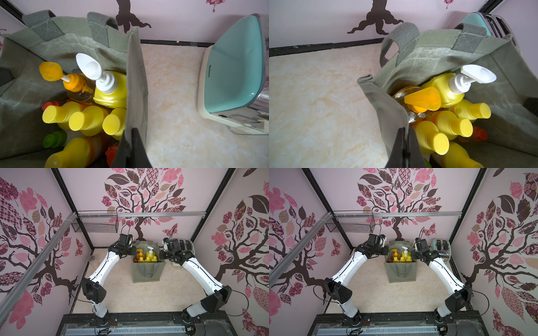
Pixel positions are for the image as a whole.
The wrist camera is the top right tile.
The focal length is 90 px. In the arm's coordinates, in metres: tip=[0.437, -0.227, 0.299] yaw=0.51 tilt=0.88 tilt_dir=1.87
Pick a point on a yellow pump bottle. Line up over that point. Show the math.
Yellow pump bottle: at (443, 88)
Where the gripper would land: (386, 124)
Offset right in the picture: about 0.101 m
Offset up in the picture: about 0.070 m
Picture right, in the arm's axes = (cos(yaw), sin(yaw)) = (cos(0.51), sin(0.51)) = (0.873, 0.488)
Picture up, in the arm's axes = (-sin(yaw), cos(yaw)) = (-0.488, 0.873)
Move = offset right * picture right + offset up * picture up = 0.101 * (0.873, 0.488) + 0.070 * (-0.488, 0.873) = (0.054, 0.110) m
Target = tip + move = (0.437, -0.227) + (0.054, 0.110) = (0.491, -0.117) m
Distance to move = sqrt(0.054^2 + 0.110^2) = 0.123 m
Lined up already (within 0.02 m)? 0.123 >= 0.02, so no
